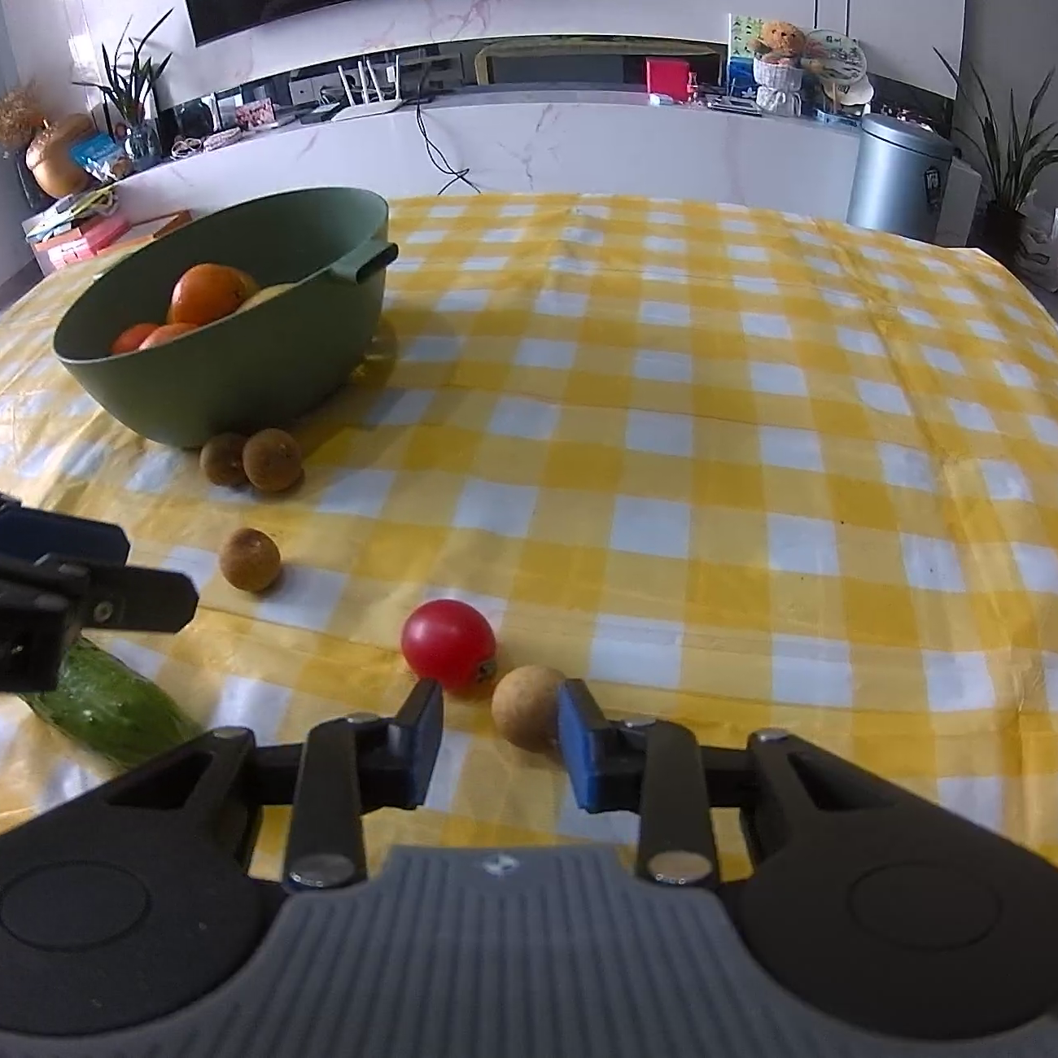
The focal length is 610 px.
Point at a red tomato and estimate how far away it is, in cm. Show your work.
Position in the image: (451, 644)
Edges: (401, 644), (496, 644)
Size in the image = 496 - 401 = 95 px
Real size ≈ 3.0 cm
Depth = focal length × real size / size in the image = 610 × 3.0 / 95 = 19.3 cm
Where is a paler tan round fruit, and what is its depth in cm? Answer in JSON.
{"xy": [247, 560], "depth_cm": 21.7}
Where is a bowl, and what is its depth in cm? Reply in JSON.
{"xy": [256, 369], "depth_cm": 24.1}
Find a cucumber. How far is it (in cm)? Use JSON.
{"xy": [111, 710], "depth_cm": 16.3}
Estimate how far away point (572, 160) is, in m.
1.40
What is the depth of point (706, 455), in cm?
25.5
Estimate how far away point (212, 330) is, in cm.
21.3
